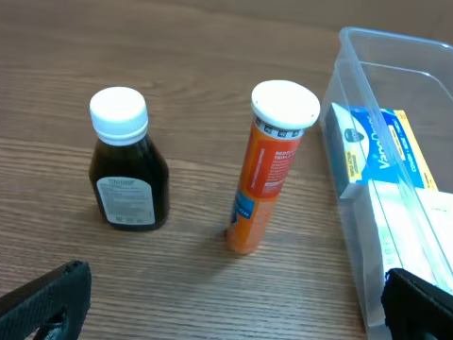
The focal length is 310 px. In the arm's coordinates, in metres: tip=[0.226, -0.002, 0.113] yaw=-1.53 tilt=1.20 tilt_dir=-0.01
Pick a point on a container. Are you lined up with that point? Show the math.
Container: at (286, 105)
Spot straight below the gripper: below the image
Offset right in the image ≈ 0.022 m
Offset up in the image ≈ 0.081 m
Image right, in the arm's axes = (cos(yaw), sin(yaw)) = (cos(-1.53), sin(-1.53)) = (0.041, -0.999)
Image up, in the arm's axes = (-sin(yaw), cos(yaw)) = (0.999, 0.041)
Move = offset right · image right + offset up · image up = 0.022 · (0.041, -0.999) + 0.081 · (0.999, 0.041) = (0.082, -0.019) m
Goal = tip + move = (0.226, -0.002) + (0.082, -0.019) = (0.308, -0.021) m
Distance to move = √(0.082² + (-0.019)²) = 0.084 m
Lined up (within 0.02 m)? 0.084 ≥ 0.02, so no
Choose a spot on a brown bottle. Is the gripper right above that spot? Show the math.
Brown bottle: at (128, 168)
Spot straight below the gripper: below the image
Offset right in the image ≈ -0.058 m
Offset up in the image ≈ 0.086 m
Image right, in the arm's axes = (cos(yaw), sin(yaw)) = (cos(-1.53), sin(-1.53)) = (0.041, -0.999)
Image up, in the arm's axes = (-sin(yaw), cos(yaw)) = (0.999, 0.041)
Move = offset right · image right + offset up · image up = -0.058 · (0.041, -0.999) + 0.086 · (0.999, 0.041) = (0.084, 0.061) m
Goal = tip + move = (0.226, -0.002) + (0.084, 0.061) = (0.310, 0.059) m
Distance to move = √(0.084² + 0.061²) = 0.104 m
Lined up (within 0.02 m)? 0.104 ≥ 0.02, so no
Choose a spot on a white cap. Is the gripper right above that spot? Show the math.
White cap: at (118, 107)
Spot straight below the gripper: below the image
Offset right in the image ≈ -0.062 m
Offset up in the image ≈ 0.097 m
Image right, in the arm's axes = (cos(yaw), sin(yaw)) = (cos(-1.53), sin(-1.53)) = (0.041, -0.999)
Image up, in the arm's axes = (-sin(yaw), cos(yaw)) = (0.999, 0.041)
Move = offset right · image right + offset up · image up = -0.062 · (0.041, -0.999) + 0.097 · (0.999, 0.041) = (0.094, 0.066) m
Goal = tip + move = (0.226, -0.002) + (0.094, 0.066) = (0.320, 0.064) m
Distance to move = √(0.094² + 0.066²) = 0.115 m
Lined up (within 0.02 m)? 0.115 ≥ 0.02, so no
